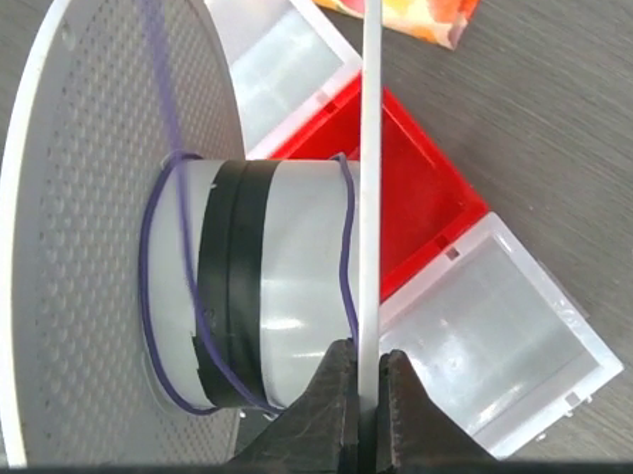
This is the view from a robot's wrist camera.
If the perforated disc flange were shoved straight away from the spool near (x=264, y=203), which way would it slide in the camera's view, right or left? left
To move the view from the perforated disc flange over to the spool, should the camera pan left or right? right
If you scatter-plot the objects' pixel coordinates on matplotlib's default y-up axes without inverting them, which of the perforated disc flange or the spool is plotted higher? the perforated disc flange
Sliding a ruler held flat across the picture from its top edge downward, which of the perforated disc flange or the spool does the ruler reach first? the spool
